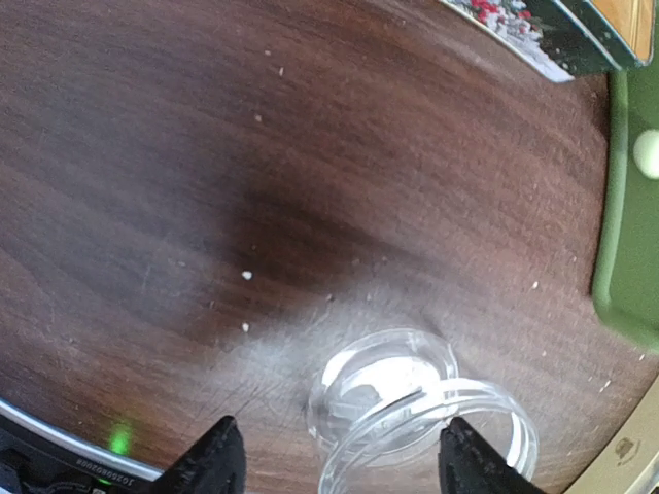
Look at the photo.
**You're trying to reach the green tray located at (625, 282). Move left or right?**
Right

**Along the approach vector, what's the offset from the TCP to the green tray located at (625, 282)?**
7 cm

